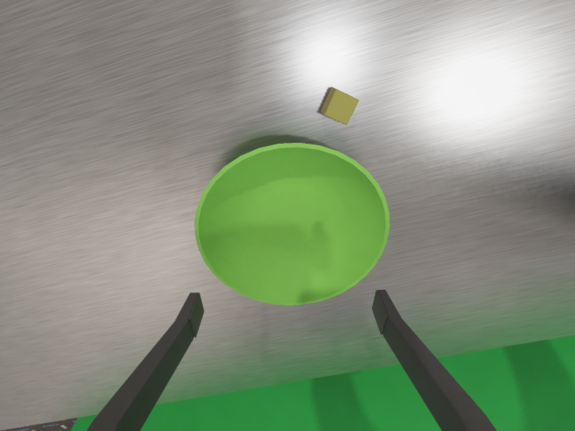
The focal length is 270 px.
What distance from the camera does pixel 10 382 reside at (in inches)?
14.64

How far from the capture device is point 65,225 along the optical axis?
24.5 cm

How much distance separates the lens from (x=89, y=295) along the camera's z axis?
0.954ft

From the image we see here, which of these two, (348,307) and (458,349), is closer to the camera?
(348,307)

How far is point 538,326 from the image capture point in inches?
13.24

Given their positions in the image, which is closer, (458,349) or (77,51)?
(77,51)

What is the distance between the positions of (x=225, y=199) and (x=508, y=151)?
0.236 meters

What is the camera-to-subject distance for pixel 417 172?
0.743 feet

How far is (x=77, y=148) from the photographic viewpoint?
0.688ft

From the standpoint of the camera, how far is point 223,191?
0.209 m

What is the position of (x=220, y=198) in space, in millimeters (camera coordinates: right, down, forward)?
(-53, -14, 212)

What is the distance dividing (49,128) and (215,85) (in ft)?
0.434

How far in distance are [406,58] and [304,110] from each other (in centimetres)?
7.7

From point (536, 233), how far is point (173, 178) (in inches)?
13.68

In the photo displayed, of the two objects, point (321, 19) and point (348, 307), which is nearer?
point (321, 19)

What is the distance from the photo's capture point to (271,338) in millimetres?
335

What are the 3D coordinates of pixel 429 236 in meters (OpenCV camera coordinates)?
(0.139, 0.021, 0.261)
